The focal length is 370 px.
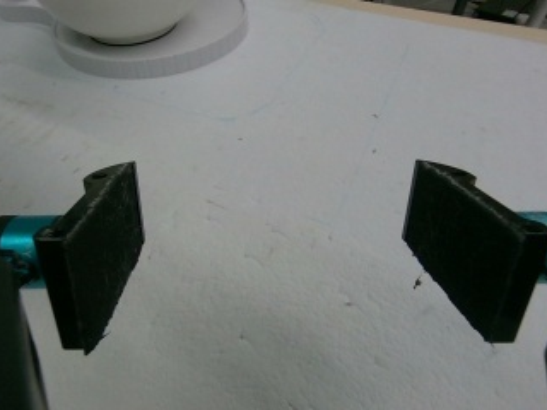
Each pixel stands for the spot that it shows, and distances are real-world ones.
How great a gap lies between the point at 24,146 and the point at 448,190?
0.777 ft

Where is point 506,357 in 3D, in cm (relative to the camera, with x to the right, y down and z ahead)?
(8.7, 5.8, 14.6)

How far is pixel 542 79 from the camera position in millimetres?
275

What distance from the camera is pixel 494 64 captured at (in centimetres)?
28.9

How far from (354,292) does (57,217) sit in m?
0.122

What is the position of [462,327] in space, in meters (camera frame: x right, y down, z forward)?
(0.075, 0.049, 0.154)

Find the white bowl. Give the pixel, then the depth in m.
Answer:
[115,19], 0.246 m

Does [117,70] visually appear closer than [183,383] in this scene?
No

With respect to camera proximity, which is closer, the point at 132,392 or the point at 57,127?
the point at 132,392

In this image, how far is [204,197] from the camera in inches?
7.69

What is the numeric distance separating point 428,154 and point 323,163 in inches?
2.39

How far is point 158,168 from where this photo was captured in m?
0.209

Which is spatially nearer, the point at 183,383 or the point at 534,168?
the point at 183,383

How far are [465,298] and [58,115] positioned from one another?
25.6cm

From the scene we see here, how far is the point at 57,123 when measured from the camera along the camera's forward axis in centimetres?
23.5

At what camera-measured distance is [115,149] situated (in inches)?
8.62

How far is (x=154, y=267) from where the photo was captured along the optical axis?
16.7 centimetres

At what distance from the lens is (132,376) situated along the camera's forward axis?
0.445 feet
